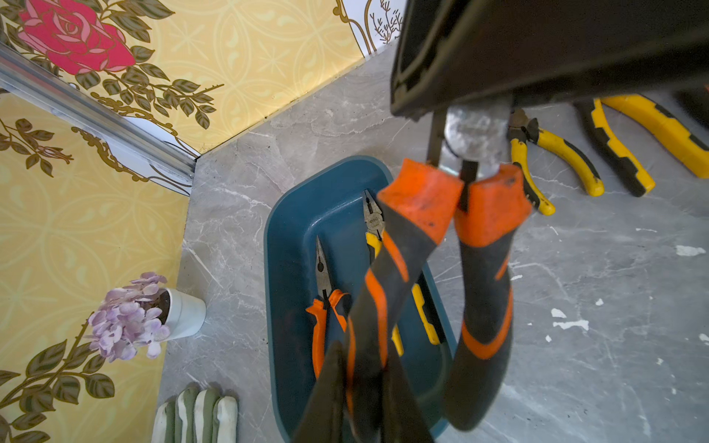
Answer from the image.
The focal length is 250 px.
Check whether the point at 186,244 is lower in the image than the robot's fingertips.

No.

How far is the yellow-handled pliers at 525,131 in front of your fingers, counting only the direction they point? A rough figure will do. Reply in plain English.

Along the tool axis, the yellow-handled pliers at 525,131 sits beyond the tool tip by 8 inches.

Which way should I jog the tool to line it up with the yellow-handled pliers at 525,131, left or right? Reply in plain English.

From the hand's current position, the yellow-handled pliers at 525,131 is to the right.

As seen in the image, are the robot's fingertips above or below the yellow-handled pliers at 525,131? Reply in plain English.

In the image, the robot's fingertips are below the yellow-handled pliers at 525,131.

